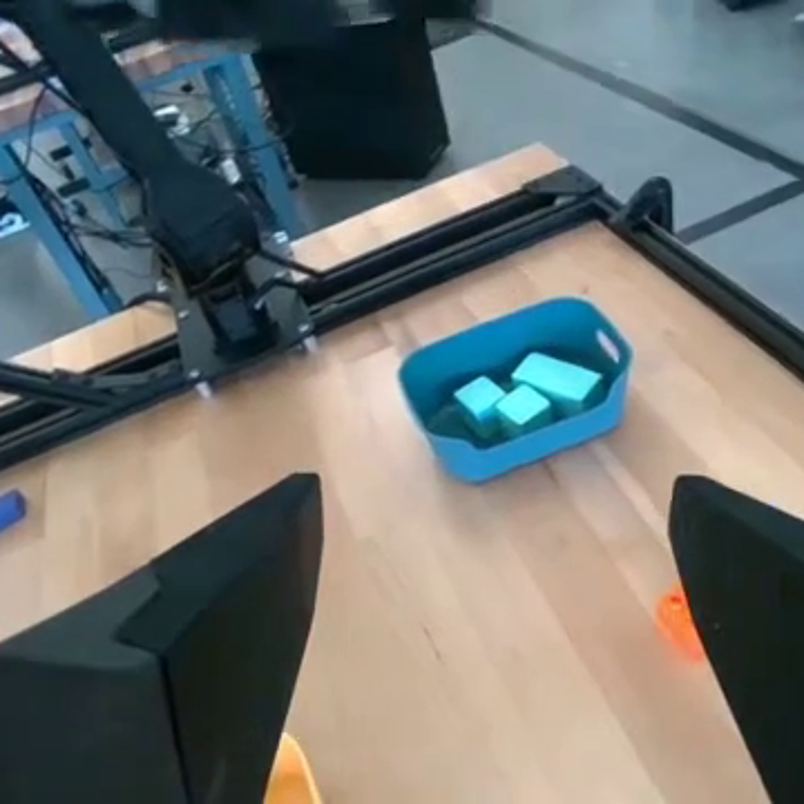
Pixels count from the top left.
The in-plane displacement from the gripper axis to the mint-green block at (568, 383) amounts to 96 mm right and 118 mm down.
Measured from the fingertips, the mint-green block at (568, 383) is 420 mm away.
